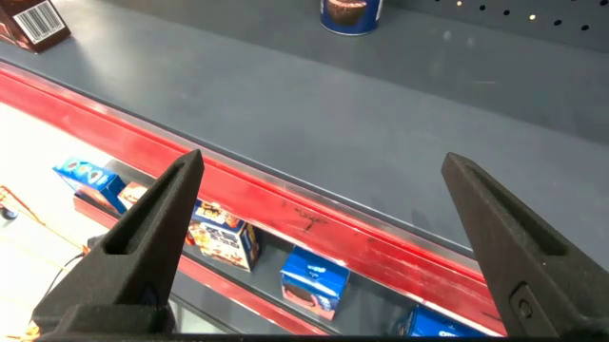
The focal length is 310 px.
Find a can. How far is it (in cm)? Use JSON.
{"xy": [349, 15], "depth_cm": 34.5}
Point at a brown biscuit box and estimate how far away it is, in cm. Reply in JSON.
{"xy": [34, 28], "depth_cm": 31.9}
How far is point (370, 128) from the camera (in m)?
0.27
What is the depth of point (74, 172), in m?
0.63
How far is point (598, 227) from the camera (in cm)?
22.2
